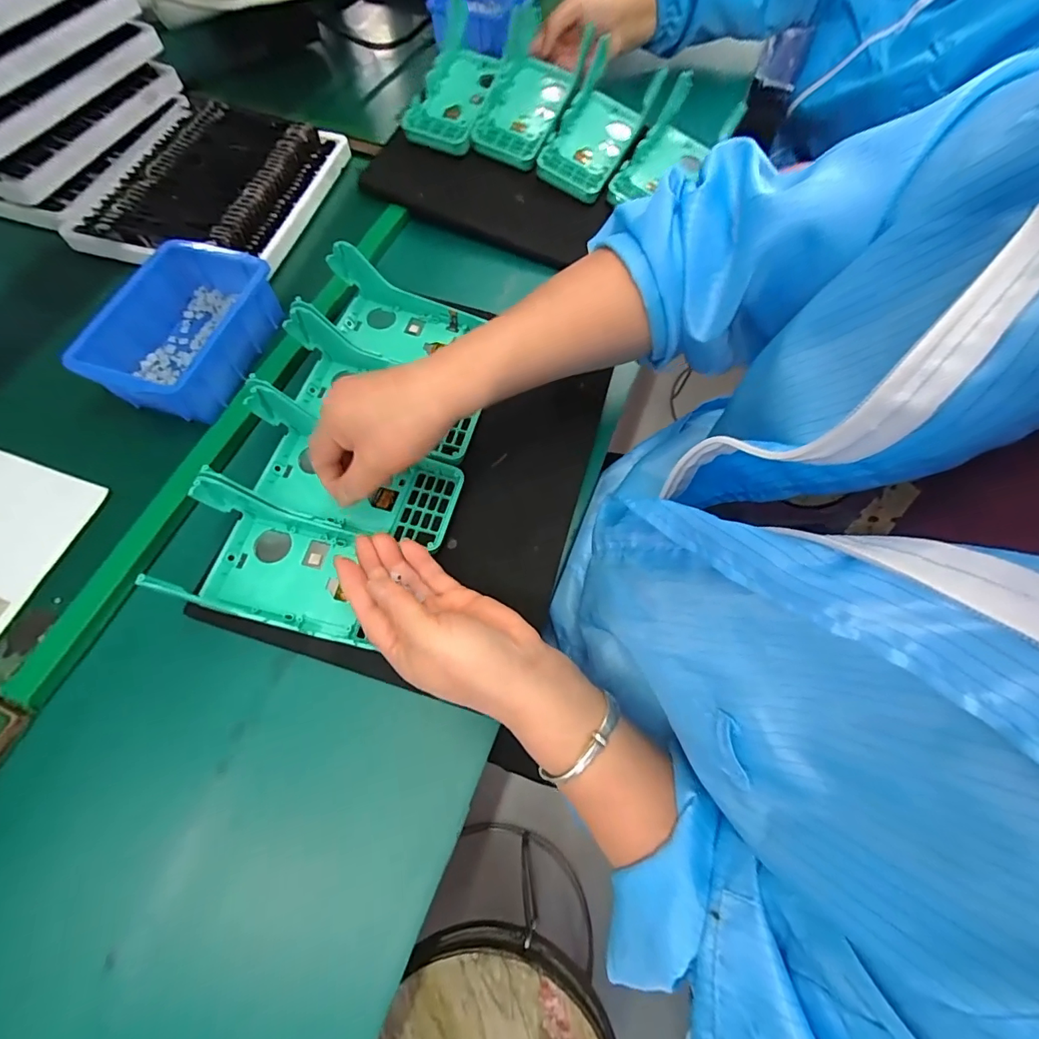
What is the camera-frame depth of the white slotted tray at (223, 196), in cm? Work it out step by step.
Edge pixels: (60, 234), (349, 146)
Actual span across the line of sight ≈ 31.1 cm
Span in the image = sqrt((349 - 60)^2 + (234 - 146)^2) = 302 px
Focal length ≈ 470 px
Depth = focal length * actual span / span in the image = 470 * 31.1 / 302 = 48.4 cm
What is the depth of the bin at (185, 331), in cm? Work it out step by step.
Edge pixels: (236, 251), (129, 403)
Actual span across the line of sight ≈ 15.6 cm
Span in the image = sqrt((236 - 129)^2 + (403 - 251)^2) = 186 px
Depth = focal length * actual span / span in the image = 470 * 15.6 / 186 = 39.4 cm
